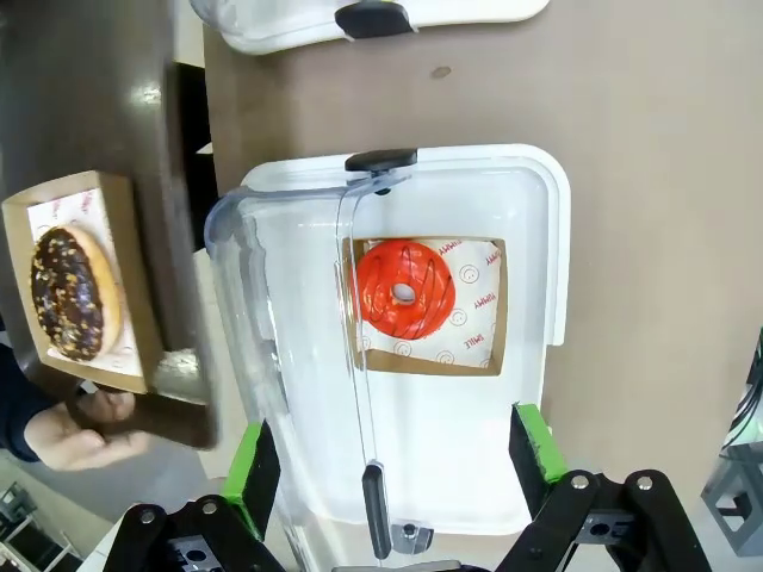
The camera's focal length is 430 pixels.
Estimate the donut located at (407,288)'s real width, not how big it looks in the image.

I'd put it at 8.5cm.

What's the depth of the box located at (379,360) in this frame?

I'd estimate 42.4cm.

